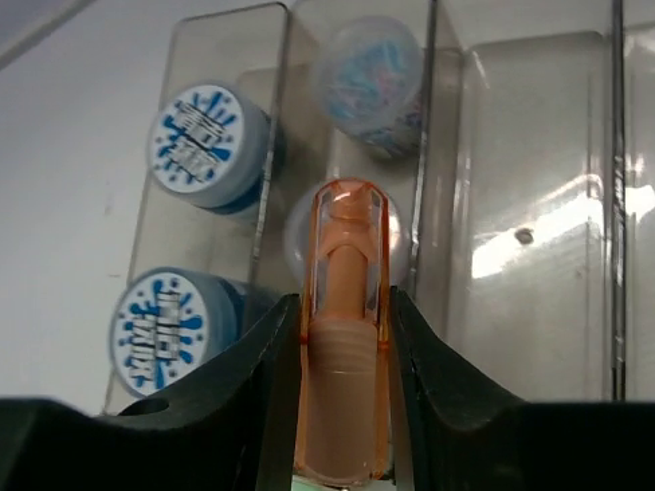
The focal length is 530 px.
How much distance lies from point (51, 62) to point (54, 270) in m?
0.180

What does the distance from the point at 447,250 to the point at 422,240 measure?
0.158 ft

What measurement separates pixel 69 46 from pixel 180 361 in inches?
12.87

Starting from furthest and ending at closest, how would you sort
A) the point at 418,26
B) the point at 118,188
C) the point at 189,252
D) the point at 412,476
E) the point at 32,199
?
the point at 32,199, the point at 118,188, the point at 189,252, the point at 418,26, the point at 412,476

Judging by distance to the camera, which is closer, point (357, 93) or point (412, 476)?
point (412, 476)

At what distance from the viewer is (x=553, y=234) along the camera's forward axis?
0.827ft

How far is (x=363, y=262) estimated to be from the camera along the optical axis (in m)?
0.135

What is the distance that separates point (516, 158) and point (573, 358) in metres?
0.103

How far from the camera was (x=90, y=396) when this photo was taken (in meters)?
0.358

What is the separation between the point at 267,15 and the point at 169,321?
16.2 centimetres

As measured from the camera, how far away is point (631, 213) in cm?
23.8

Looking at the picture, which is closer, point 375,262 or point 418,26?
point 375,262

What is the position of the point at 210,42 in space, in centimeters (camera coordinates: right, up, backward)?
(-6.3, 11.0, -29.0)

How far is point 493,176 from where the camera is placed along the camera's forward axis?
27.1 cm

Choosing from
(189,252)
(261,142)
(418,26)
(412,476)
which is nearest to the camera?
(412,476)

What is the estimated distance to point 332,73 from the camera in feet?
0.851

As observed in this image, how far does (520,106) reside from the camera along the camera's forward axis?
0.271 metres

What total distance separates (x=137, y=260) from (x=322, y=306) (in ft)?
0.589

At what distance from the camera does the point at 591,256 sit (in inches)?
9.54

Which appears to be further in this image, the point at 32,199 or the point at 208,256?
the point at 32,199

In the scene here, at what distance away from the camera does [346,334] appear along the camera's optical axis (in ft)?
0.435

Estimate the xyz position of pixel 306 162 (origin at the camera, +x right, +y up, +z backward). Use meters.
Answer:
(-0.011, 0.046, -0.294)

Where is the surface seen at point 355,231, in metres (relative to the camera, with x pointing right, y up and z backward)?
(0.007, 0.004, -0.134)
